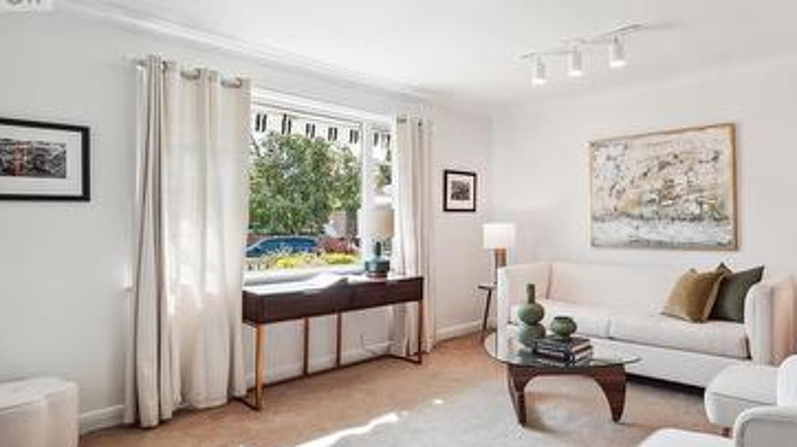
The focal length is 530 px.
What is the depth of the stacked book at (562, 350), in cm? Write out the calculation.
Endpoints: (532, 349), (592, 350)
Physical size: about 34.8 cm
Size in the image = sqrt((592 - 532)^2 + (350 - 349)^2) = 60 px
Distance = focal length * physical size / size in the image = 530 * 34.8 / 60 = 307.4 cm
